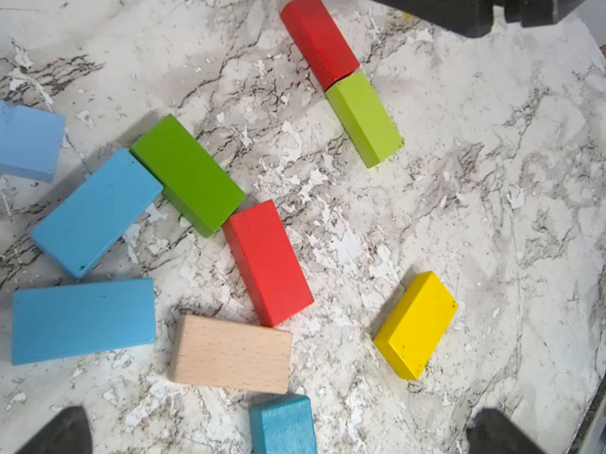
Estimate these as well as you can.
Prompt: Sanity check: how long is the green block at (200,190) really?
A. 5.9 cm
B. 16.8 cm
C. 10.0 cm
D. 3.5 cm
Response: A

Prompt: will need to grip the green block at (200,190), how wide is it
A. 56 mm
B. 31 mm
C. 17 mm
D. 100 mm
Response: B

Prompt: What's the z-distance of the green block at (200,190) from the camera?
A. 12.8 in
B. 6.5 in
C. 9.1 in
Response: C

